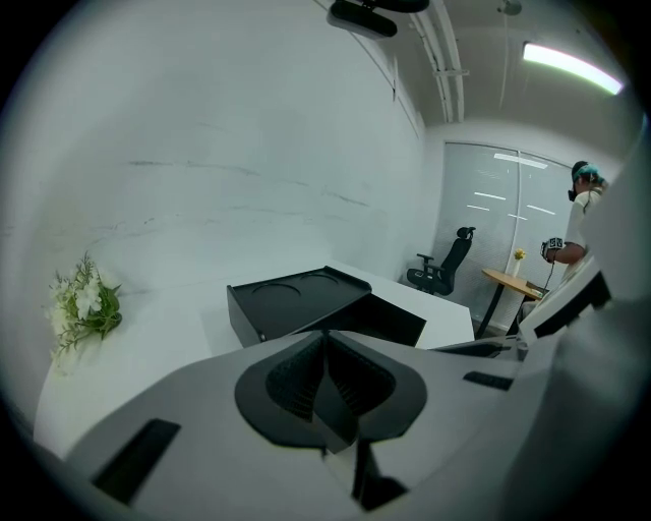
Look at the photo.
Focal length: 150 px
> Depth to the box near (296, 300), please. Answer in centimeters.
23.2 cm
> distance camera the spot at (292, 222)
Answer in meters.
0.514 m
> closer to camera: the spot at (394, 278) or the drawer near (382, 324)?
The drawer near (382, 324)
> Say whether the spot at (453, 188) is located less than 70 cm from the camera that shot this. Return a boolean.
False
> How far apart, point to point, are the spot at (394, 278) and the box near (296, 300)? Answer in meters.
1.846 m
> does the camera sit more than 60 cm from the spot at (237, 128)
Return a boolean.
False
